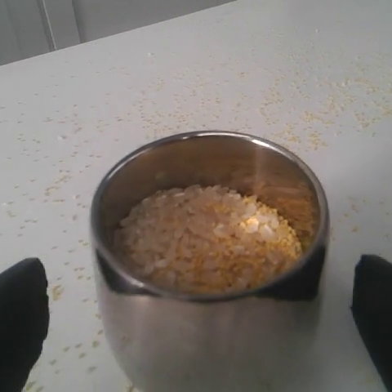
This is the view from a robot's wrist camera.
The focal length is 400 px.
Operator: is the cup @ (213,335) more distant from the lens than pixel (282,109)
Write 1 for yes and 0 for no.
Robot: 0
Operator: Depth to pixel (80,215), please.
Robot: Roughly 0.217 m.
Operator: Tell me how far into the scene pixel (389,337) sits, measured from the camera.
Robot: Roughly 0.102 m.
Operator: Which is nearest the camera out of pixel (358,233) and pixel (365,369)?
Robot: Pixel (365,369).
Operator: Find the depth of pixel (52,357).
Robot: Maybe 0.161 m.
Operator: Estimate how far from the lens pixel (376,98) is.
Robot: Depth: 0.298 m.
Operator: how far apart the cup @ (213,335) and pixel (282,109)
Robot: Just about 0.223 m.
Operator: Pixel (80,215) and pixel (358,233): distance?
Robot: My estimate is 0.144 m.
